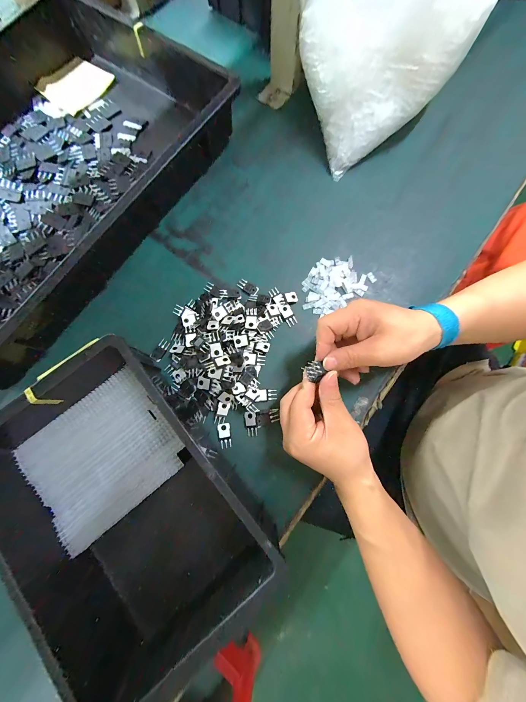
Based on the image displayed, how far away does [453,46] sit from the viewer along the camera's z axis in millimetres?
308

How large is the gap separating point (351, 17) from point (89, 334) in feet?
1.803

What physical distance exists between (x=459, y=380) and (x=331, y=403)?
287 millimetres

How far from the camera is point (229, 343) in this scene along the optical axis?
32.3 centimetres

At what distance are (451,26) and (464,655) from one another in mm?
660

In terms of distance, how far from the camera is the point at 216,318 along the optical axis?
1.063ft

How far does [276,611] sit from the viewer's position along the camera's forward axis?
918mm

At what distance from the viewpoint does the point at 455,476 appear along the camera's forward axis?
0.954ft

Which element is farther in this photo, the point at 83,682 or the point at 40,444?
the point at 40,444

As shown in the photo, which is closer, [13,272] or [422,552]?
[422,552]

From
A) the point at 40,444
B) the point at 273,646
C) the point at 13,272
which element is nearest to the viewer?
the point at 40,444

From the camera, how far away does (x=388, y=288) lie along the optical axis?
13.92 inches

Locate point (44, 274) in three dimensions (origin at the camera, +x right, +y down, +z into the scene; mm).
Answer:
(-321, -112, 356)

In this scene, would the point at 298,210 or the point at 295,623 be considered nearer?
the point at 298,210

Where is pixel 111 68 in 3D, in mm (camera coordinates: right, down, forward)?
(-270, -504, 433)

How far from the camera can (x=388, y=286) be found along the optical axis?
35.4cm

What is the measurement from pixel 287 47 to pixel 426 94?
0.772 ft

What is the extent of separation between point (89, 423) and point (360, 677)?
1.359 metres

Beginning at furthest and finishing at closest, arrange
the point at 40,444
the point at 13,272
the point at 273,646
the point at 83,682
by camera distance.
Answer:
1. the point at 273,646
2. the point at 13,272
3. the point at 40,444
4. the point at 83,682

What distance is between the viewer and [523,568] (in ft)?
0.613

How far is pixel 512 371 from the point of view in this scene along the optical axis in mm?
387

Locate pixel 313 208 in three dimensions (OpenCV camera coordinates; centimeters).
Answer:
(8.2, -23.1, 39.4)

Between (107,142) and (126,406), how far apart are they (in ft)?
1.434
